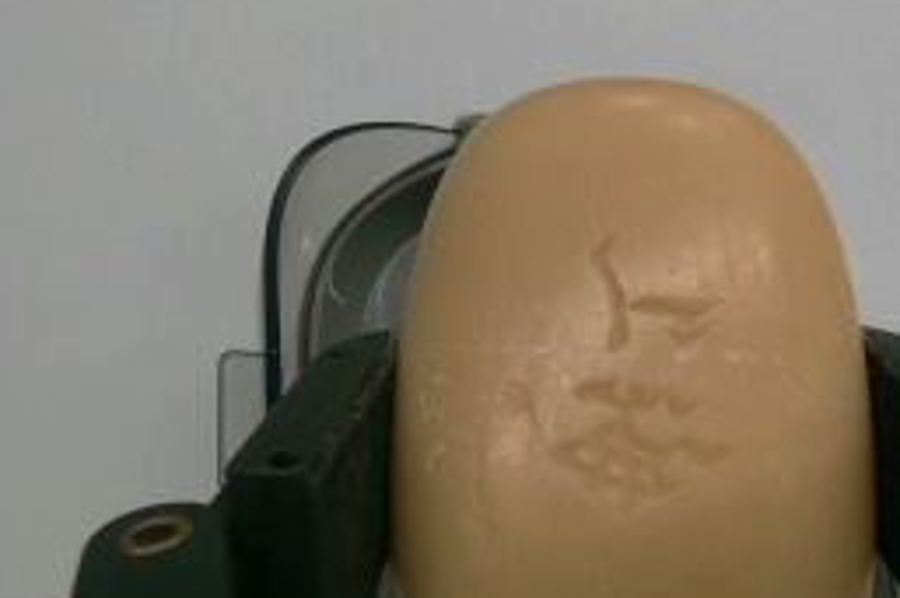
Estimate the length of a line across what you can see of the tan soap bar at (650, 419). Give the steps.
Physical span: about 5.2 cm
Edges: (397, 419), (866, 419)
Span in the image = 866 - 397 = 469 px
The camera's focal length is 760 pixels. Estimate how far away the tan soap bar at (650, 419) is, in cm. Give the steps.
Depth = focal length * physical span / span in the image = 760 * 5.2 / 469 = 8.4 cm
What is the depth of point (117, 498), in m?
0.158
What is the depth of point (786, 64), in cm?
22.4
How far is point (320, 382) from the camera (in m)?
0.085
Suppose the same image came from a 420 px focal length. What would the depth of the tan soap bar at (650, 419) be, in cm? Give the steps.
Depth = focal length * physical span / span in the image = 420 * 5.2 / 469 = 4.7 cm
